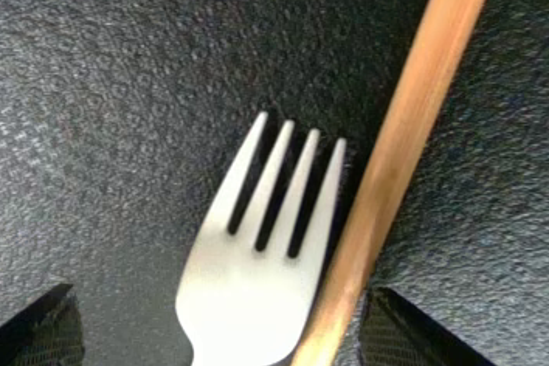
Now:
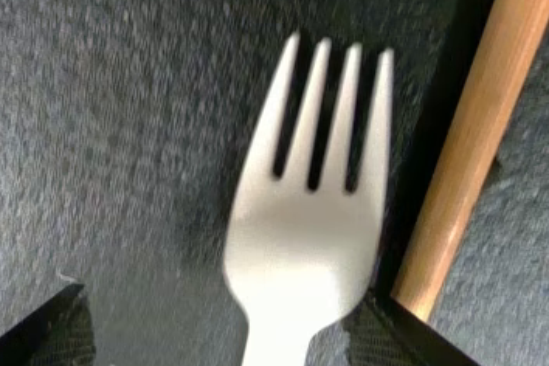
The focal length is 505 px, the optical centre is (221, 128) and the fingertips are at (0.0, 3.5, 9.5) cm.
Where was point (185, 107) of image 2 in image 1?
[153, 137]
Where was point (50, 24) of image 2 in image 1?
[42, 53]
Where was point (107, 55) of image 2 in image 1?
[90, 84]
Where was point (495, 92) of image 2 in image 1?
[391, 166]
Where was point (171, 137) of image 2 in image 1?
[139, 161]
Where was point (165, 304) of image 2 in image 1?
[132, 316]
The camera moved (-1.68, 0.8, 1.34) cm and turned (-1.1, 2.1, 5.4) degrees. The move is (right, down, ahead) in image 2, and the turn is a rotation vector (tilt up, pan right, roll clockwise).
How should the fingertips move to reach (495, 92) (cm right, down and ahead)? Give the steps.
Same point in image 1: (391, 166)
Lens distortion: small
With the camera's turn undone = (391, 166) rotated by (1.1, -2.1, -5.4) degrees = (373, 141)
Shift in x = 373 - 495 = -122 px
Pixels from centre = 373 - 221 = 152 px
Depth = (focal length · move right - pixels from centre · move ahead) / shift = (505 · (-1.68) - 152 · 1.34) / (-122) = (-848.4 - 203.68) / (-122) = -1052.08 / (-122) = 8.6 cm
Right of the camera = (x - centre x) · depth / focal length = (495 - 221) · 8.6 / 505 = 4.7 cm
Down from the camera = (y - centre y) · depth / focal length = (92 - 128) · 8.6 / 505 = -0.6 cm
Offset = (right, down, depth) - fingertips = (4.7, -0.6, 8.6) - (0.0, 3.5, 9.5) = (4.7, -4.1, -0.9) cm
Between the fingers? no
